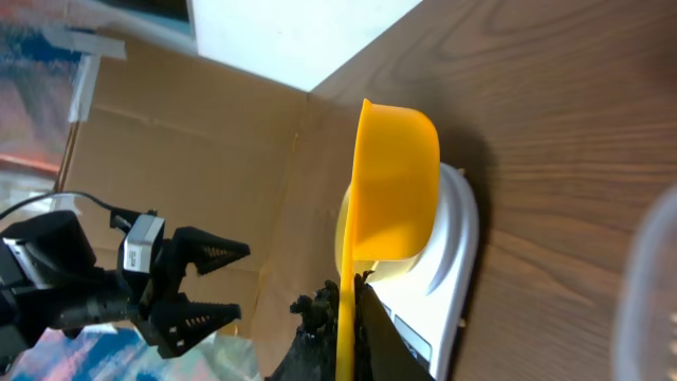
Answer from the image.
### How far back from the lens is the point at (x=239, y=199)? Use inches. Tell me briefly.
The point at (x=239, y=199) lies at roughly 41.9 inches from the camera.

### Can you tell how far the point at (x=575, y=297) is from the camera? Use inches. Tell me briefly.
The z-distance from the camera to the point at (x=575, y=297) is 8.5 inches.

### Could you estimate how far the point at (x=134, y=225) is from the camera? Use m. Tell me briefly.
The distance from the camera to the point at (x=134, y=225) is 0.324 metres.

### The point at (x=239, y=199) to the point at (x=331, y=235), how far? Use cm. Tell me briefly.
The distance separating the point at (x=239, y=199) and the point at (x=331, y=235) is roughly 52.6 centimetres.

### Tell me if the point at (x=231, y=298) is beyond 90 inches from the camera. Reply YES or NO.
NO

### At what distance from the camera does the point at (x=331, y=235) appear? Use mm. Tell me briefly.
From where the picture was taken, the point at (x=331, y=235) is about 628 millimetres away.

